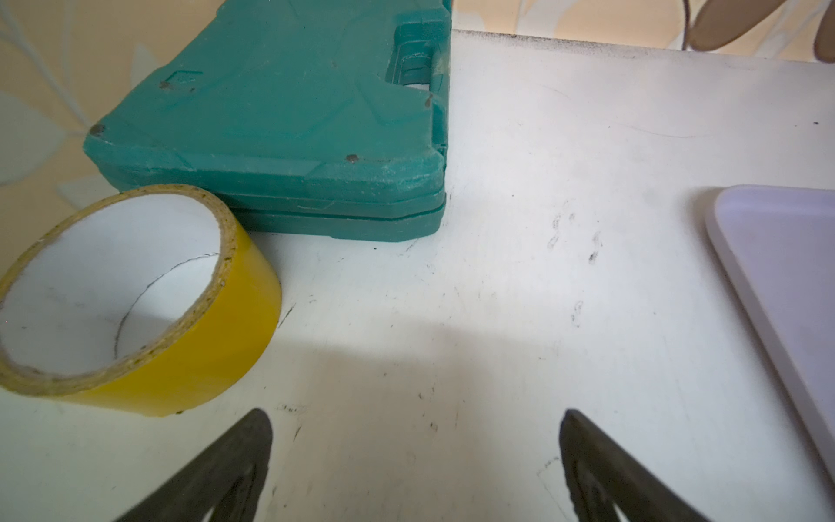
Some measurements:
Which way should the camera pan to bring the yellow tape roll located at (79, 283) to the centre of the view, right or left?
left
If the frame stays fixed, which way must the picture move to put the yellow tape roll located at (79, 283) in the centre, left or right?
right
